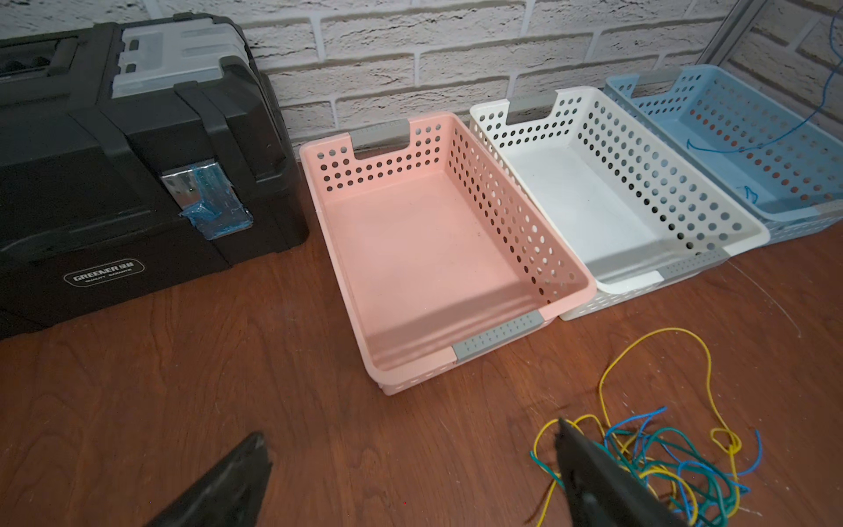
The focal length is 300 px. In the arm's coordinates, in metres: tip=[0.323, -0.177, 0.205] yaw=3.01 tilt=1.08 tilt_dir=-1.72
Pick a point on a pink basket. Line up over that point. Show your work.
Pink basket: pixel (458, 271)
Going straight down, the gripper lands at: (408, 472)
Error right in the picture ≈ 0.057 m
Error up in the picture ≈ 0.191 m
Picture right, in the arm's axes = (cos(yaw), sin(yaw)) = (cos(3.01), sin(3.01)) = (-0.991, 0.131)
Picture up, in the arm's axes = (-sin(yaw), cos(yaw)) = (-0.131, -0.991)
Move = error right * picture right + error up * picture up = 0.057 * (-0.991, 0.131) + 0.191 * (-0.131, -0.991) = (-0.082, -0.182) m
Target = tip + move = (0.323, -0.177) + (-0.082, -0.182) = (0.241, -0.359) m
Distance to move = sqrt((-0.082)^2 + (-0.182)^2) = 0.200 m
Lined up before moving (within 0.02 m)? 0.200 >= 0.02, so no
